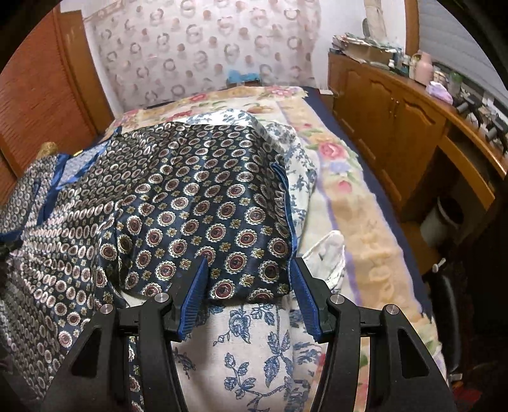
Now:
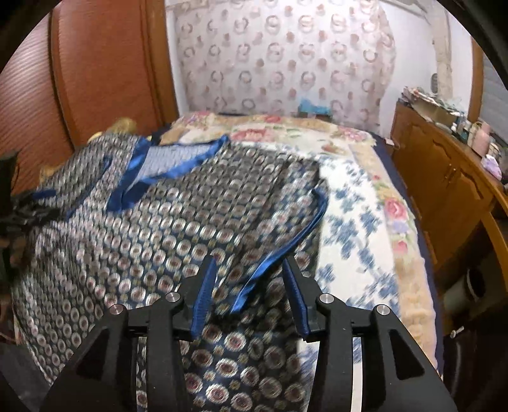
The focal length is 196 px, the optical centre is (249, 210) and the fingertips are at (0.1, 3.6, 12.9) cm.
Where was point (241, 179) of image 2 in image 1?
[119, 161]
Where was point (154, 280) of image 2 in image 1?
[62, 267]
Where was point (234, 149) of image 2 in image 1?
[123, 136]
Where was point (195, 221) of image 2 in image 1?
[81, 208]
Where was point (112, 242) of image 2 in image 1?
[39, 248]
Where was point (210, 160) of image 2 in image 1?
[102, 153]
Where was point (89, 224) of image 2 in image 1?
[27, 241]
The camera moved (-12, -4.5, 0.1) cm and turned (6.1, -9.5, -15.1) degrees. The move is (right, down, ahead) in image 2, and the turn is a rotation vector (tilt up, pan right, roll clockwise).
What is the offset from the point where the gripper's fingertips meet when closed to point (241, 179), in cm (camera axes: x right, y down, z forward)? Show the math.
In image 1: (119, 161)
Lens distortion: too large to triangulate
Estimated depth: about 27.8 cm
Right of the camera = (x - centre x) * depth / focal length = (241 - 249) * 27.8 / 196 = -1.1 cm
Down from the camera = (y - centre y) * depth / focal length = (179 - 210) * 27.8 / 196 = -4.4 cm
From the fingertips = (right, down, depth) - fingertips = (-1.1, -4.4, 27.8) - (0.1, 3.6, 12.9) = (-1.2, -8.0, 14.9) cm
Between the fingers? no
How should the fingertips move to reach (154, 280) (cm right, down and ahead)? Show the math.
In image 1: (62, 267)
Lens distortion: too large to triangulate
Estimated depth: about 16.6 cm
Right of the camera: about -9.2 cm
Down from the camera: about 6.8 cm
From the fingertips = (right, down, depth) - fingertips = (-9.2, 6.8, 16.6) - (0.1, 3.6, 12.9) = (-9.3, 3.2, 3.7) cm
Between the fingers? no
